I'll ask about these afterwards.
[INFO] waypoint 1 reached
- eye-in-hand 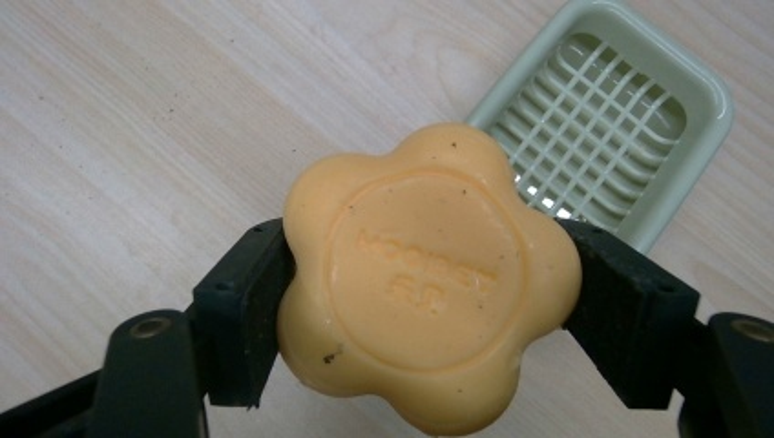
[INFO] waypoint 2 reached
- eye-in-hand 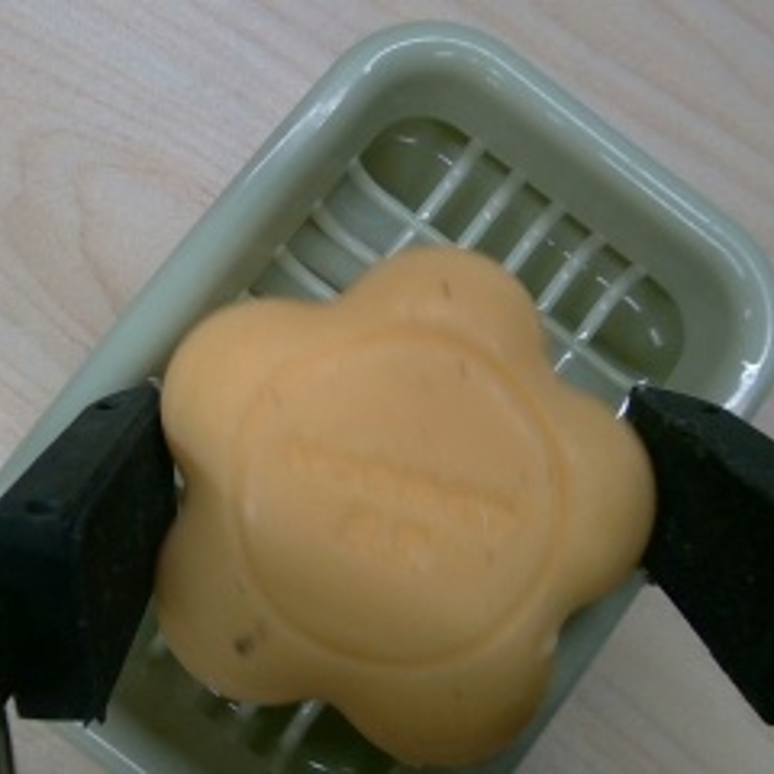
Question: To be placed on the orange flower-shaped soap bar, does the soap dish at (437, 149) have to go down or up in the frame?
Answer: down

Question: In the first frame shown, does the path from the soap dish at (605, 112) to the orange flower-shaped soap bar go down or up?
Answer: down

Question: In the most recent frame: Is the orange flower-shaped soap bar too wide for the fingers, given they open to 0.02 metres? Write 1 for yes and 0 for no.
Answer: 1

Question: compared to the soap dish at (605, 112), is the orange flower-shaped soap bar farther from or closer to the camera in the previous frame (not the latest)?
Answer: closer

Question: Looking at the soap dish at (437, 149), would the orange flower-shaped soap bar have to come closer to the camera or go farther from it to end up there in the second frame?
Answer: farther

